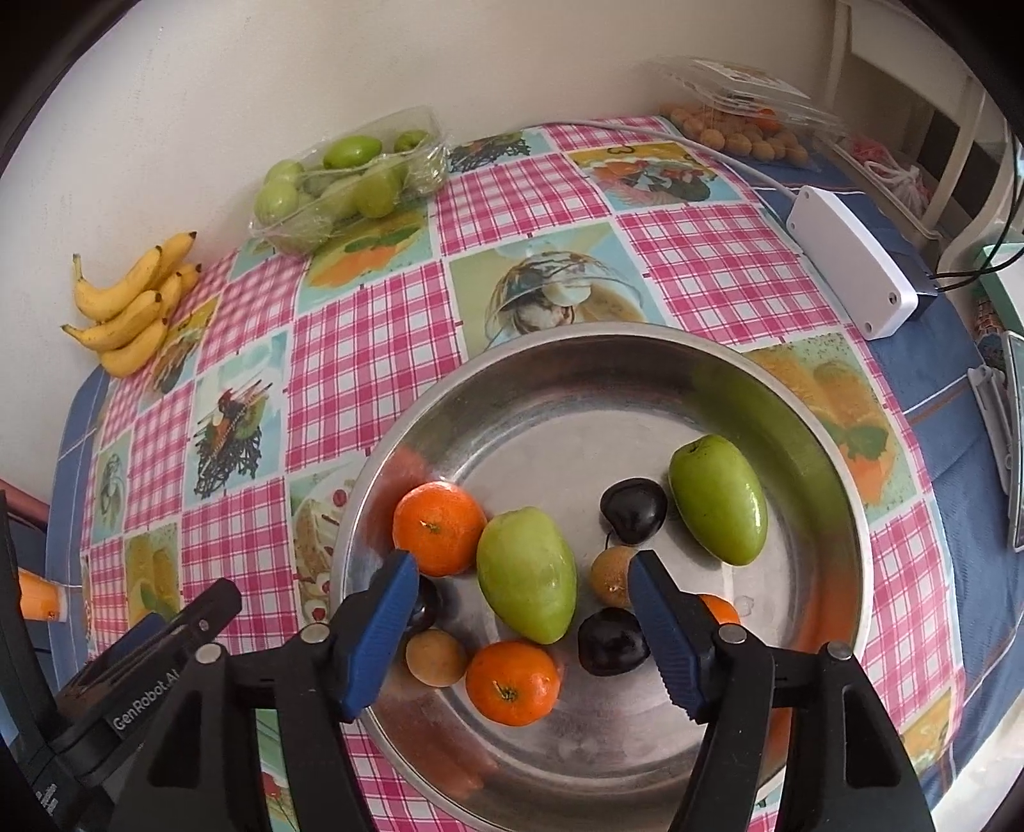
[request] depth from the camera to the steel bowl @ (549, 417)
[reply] Approximately 18.9 cm
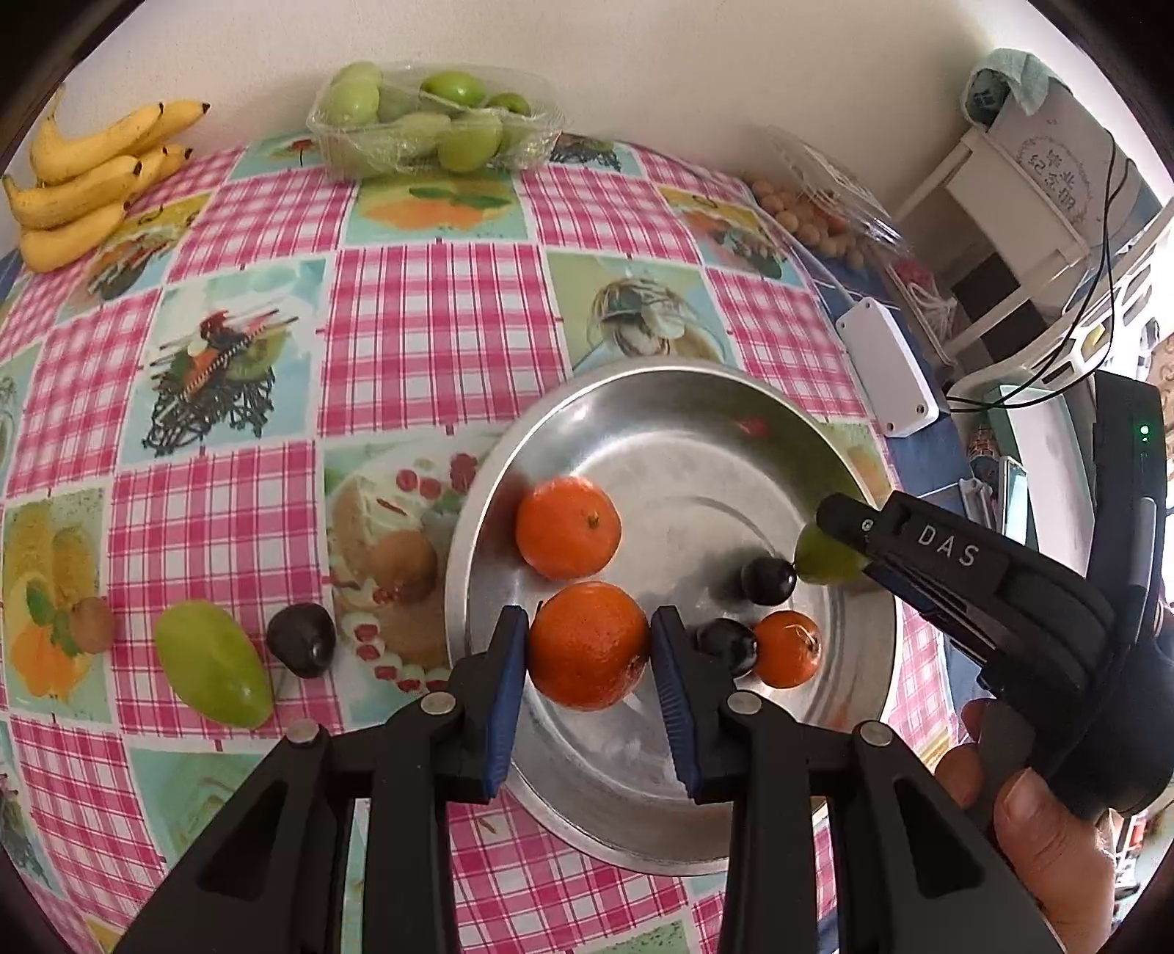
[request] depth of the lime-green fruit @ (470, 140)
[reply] Approximately 22.3 cm
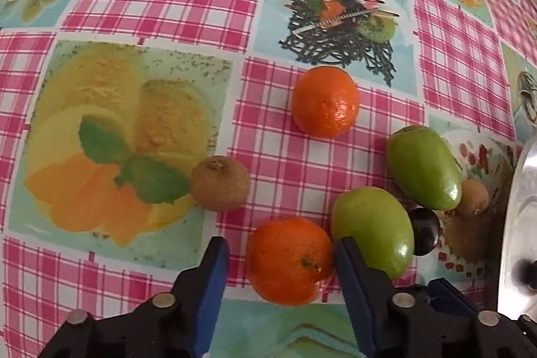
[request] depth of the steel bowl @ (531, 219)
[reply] Approximately 20.3 cm
